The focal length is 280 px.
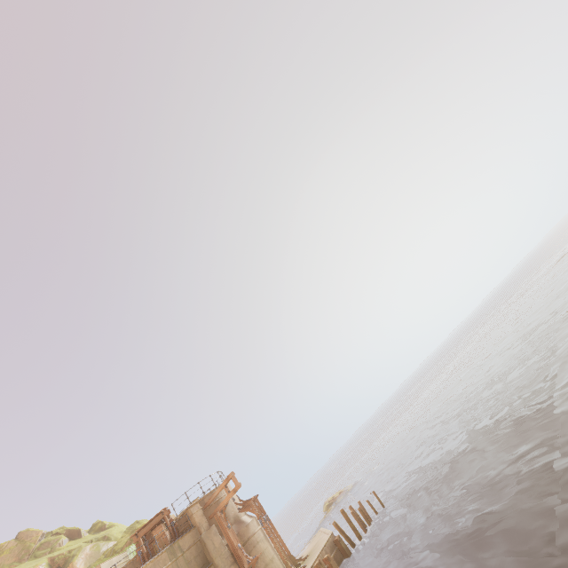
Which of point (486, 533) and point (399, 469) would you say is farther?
point (399, 469)

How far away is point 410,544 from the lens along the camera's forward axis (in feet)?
50.6

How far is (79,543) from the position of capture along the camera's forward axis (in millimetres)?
26375

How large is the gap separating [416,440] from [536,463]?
89.7 ft

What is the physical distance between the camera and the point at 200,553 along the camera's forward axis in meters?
16.7

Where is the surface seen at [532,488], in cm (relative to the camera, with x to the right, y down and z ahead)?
(957, 786, 1091)

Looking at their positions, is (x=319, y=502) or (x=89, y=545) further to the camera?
(x=319, y=502)

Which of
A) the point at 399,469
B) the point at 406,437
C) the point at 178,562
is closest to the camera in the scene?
the point at 178,562

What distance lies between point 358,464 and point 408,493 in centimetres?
5665

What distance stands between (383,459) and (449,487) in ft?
107

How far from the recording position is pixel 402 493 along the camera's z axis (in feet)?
77.7

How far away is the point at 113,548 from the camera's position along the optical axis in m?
22.4

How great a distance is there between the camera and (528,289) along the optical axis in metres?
68.1

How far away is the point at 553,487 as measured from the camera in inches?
397

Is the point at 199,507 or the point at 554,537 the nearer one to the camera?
the point at 554,537

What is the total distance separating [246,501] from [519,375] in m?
23.2

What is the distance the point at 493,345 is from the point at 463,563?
4385 centimetres

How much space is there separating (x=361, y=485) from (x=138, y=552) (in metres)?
33.1

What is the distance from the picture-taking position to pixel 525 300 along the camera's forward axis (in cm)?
5656

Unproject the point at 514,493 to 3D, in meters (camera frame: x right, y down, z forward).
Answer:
(9.43, 8.56, 11.63)

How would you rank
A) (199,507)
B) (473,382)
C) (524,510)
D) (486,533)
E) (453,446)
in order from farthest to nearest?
(473,382)
(453,446)
(199,507)
(486,533)
(524,510)

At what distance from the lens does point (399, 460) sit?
34.7 m

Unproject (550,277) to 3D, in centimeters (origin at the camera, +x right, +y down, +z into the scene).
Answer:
(5027, -125, 5353)
